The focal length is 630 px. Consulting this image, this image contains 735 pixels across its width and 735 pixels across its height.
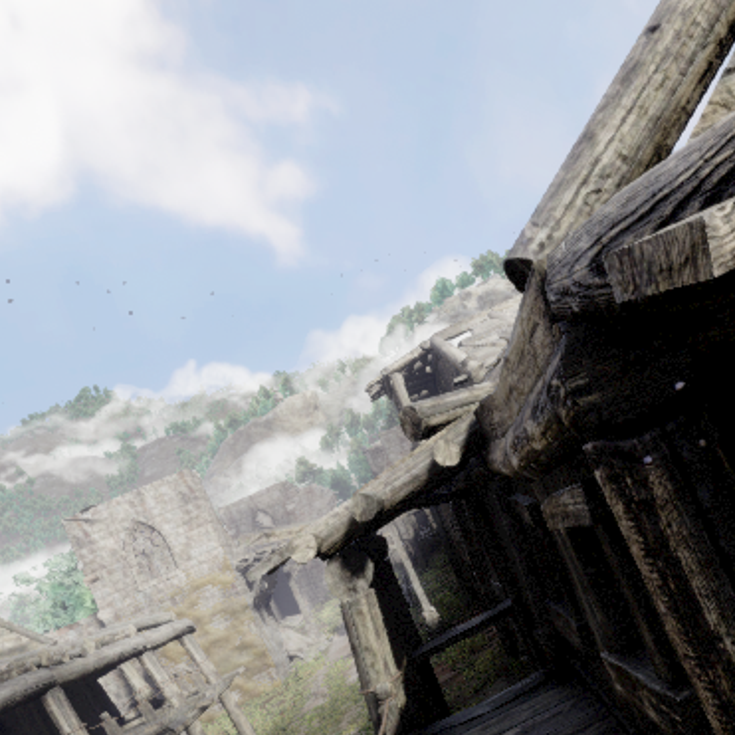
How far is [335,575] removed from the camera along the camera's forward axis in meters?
7.10

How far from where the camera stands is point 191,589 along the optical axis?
3014cm

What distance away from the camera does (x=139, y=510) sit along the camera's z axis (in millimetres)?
31366

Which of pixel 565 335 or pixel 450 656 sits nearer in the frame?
pixel 565 335

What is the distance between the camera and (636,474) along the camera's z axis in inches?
90.9

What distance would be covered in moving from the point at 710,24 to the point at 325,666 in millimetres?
29184

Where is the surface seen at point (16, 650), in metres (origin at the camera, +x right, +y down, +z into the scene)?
(-9.19, 7.69, 17.57)

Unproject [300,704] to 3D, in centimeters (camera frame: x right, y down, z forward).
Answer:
(-251, 1274, 2281)

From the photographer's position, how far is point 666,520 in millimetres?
2212

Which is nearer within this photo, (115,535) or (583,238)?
(583,238)

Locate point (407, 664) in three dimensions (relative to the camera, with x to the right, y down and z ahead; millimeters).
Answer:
(584, 4374, 8744)

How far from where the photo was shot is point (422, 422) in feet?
23.9

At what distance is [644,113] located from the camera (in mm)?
3106

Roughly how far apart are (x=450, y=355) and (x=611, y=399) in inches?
806

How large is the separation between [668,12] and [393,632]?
8.02 m

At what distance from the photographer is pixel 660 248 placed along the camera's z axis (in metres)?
1.24

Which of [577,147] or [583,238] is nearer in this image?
[583,238]

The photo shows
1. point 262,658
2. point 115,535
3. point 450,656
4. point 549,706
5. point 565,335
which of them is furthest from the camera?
point 115,535

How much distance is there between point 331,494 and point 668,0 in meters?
53.7

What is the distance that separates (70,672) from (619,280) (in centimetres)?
1734

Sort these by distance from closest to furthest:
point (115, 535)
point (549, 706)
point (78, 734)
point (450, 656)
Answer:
point (549, 706)
point (78, 734)
point (450, 656)
point (115, 535)

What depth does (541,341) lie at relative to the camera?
3160 mm

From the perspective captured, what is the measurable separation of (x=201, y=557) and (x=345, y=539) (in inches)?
1015
